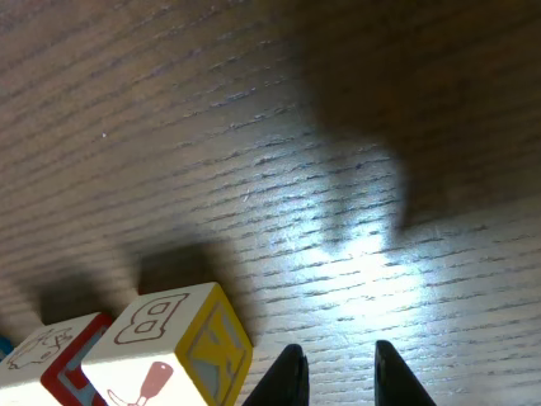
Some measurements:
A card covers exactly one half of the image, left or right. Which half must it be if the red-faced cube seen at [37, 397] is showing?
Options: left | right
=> right
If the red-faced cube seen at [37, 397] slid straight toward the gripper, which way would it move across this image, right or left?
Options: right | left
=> right
